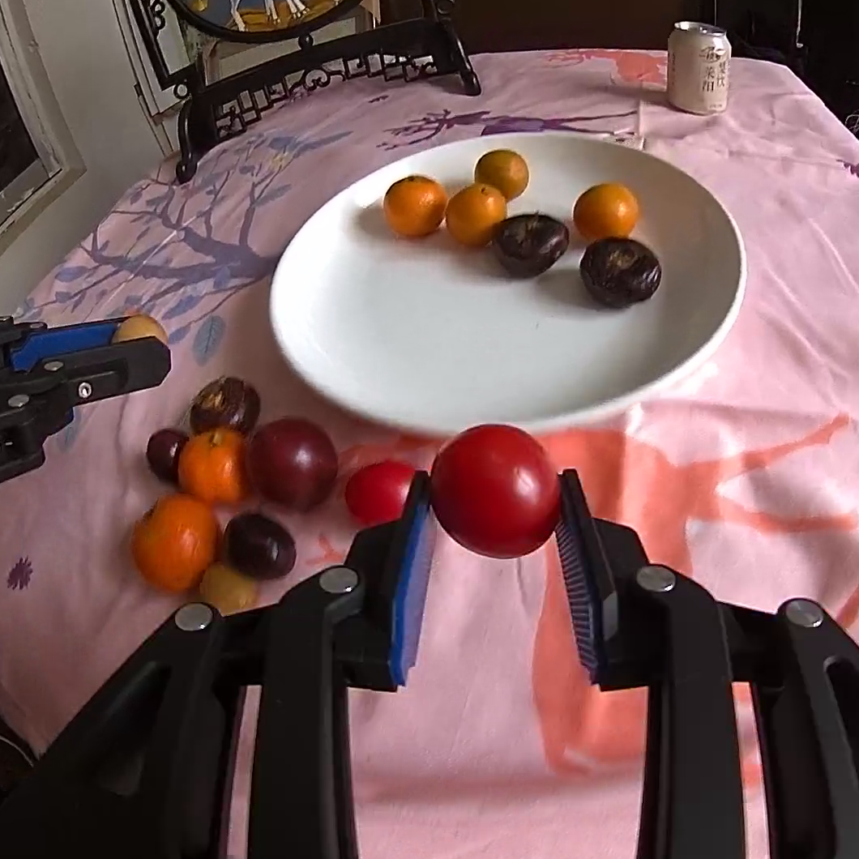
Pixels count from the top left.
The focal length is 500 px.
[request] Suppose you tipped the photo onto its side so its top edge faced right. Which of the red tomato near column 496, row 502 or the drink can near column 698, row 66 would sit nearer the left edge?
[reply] the red tomato
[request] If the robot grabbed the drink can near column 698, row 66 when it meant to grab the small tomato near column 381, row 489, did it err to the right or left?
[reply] right
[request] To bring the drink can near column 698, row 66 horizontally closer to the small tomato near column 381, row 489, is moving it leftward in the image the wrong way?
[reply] no
